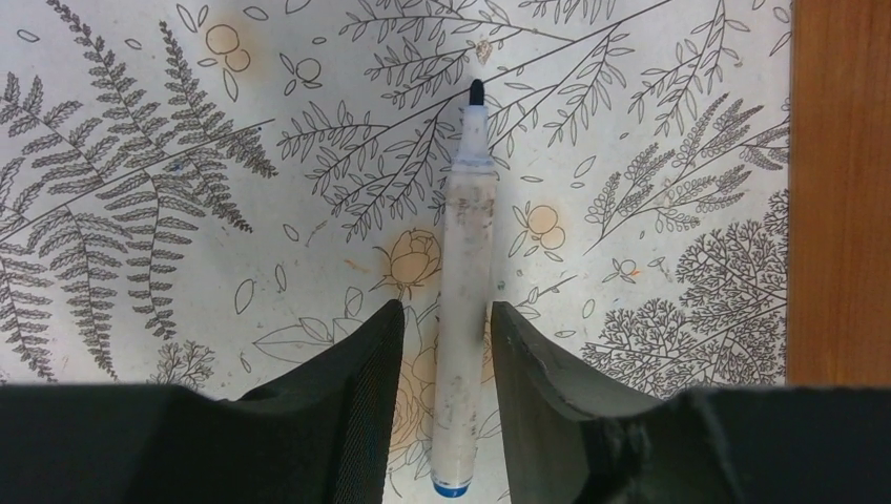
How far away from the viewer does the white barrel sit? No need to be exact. I'd estimate 15cm.
